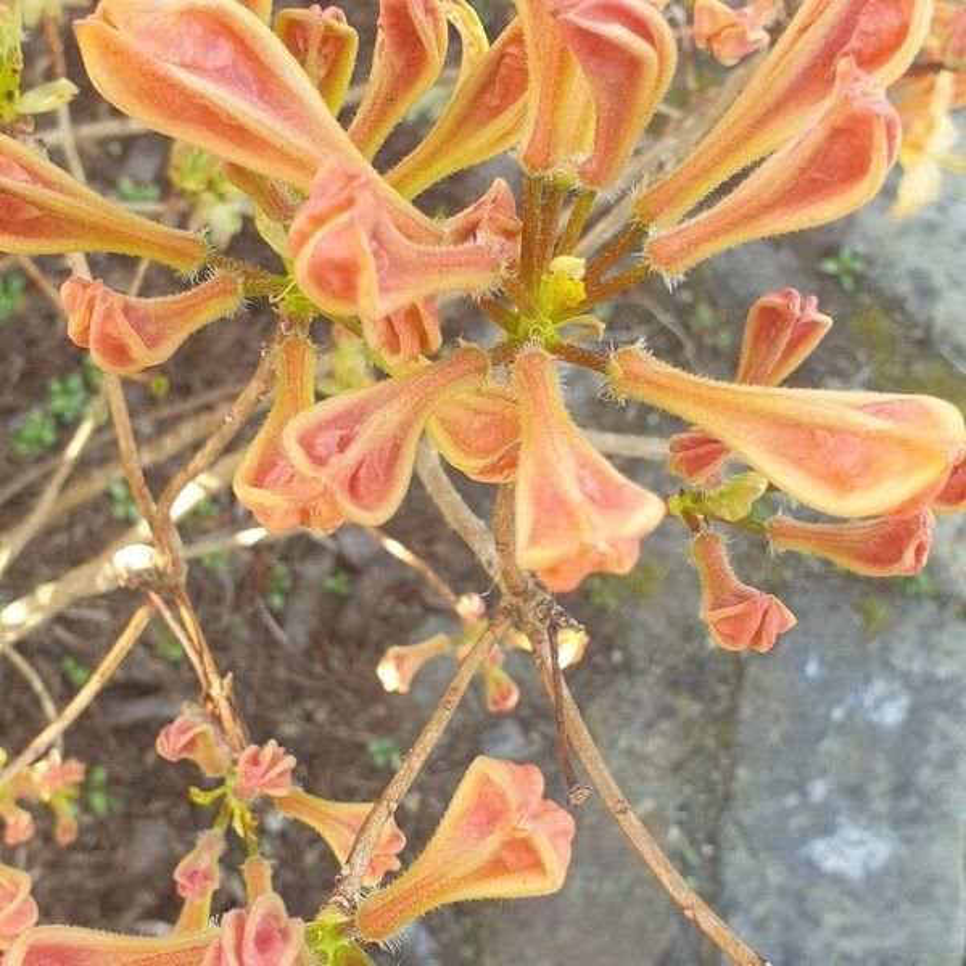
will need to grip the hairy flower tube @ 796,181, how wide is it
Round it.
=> approximately 1 cm
